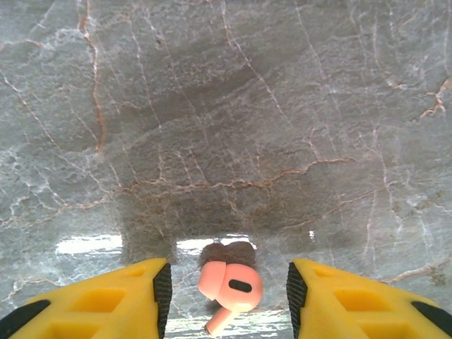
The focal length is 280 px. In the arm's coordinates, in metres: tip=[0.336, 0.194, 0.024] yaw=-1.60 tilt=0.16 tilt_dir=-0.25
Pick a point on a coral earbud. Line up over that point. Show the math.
Coral earbud: pixel (234, 285)
Going straight down, the gripper lands at: (229, 271)
Gap right in the picture ≈ 0.002 m
Gap up in the picture ≈ -0.002 m
Picture right, in the arm's axes = (cos(yaw), sin(yaw)) = (cos(-1.60), sin(-1.60)) = (-0.029, -1.000)
Picture up, in the arm's axes = (-sin(yaw), cos(yaw)) = (1.000, -0.029)
Move = gap right × picture right + gap up × picture up = 0.002 × (-0.029, -1.000) + (-0.002) × (1.000, -0.029) = (-0.002, -0.002) m
New position = tip + move = (0.336, 0.194) + (-0.002, -0.002) = (0.334, 0.192) m
Length of the move = √((-0.002)² + (-0.002)²) = 0.003 m
Lined up before the move (within 0.02 m)? 0.003 < 0.02, so yes
